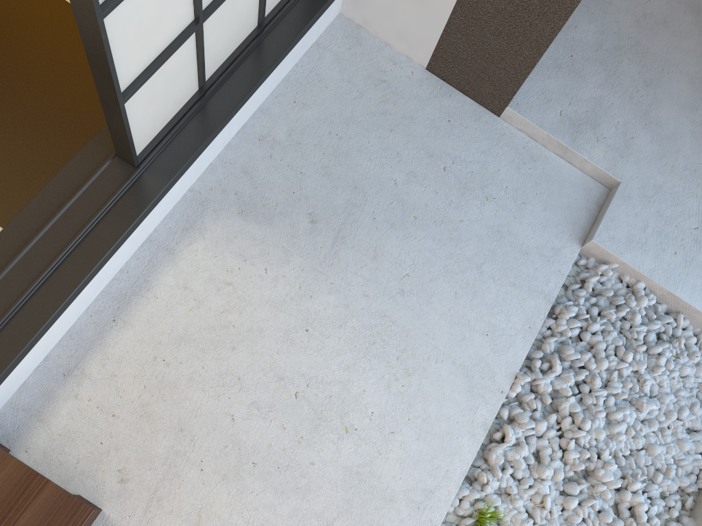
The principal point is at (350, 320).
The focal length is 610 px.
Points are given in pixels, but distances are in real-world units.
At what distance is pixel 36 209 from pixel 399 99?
47.1 inches

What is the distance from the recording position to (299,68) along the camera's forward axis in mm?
2029

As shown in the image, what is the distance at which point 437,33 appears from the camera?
1984 millimetres

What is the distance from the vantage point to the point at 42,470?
152cm

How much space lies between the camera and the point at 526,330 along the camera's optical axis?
1.91 metres

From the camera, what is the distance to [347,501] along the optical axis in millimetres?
1644

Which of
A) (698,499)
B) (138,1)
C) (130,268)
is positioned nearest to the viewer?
(138,1)

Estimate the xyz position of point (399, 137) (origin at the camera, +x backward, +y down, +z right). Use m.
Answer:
(-2.03, -0.61, 0.16)

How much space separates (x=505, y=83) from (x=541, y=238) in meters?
0.52

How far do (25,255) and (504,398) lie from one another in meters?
1.38

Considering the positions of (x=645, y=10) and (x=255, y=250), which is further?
(x=645, y=10)

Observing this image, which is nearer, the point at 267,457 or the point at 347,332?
the point at 267,457

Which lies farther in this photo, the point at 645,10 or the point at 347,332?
the point at 645,10

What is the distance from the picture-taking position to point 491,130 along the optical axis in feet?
6.92

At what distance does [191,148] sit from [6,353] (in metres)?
0.73

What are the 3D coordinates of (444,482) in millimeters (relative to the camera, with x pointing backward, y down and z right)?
(-1713, 460, 265)

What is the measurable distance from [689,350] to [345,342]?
1178mm

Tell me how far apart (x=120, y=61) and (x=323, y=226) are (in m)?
0.74

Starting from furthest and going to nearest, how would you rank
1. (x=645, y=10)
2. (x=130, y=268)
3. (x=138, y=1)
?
(x=645, y=10) > (x=130, y=268) > (x=138, y=1)

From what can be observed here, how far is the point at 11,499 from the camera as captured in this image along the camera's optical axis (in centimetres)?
140

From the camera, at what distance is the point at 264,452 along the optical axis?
1.64 m

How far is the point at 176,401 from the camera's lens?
1634mm

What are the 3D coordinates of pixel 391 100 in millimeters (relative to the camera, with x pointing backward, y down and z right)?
(-2064, -750, 139)
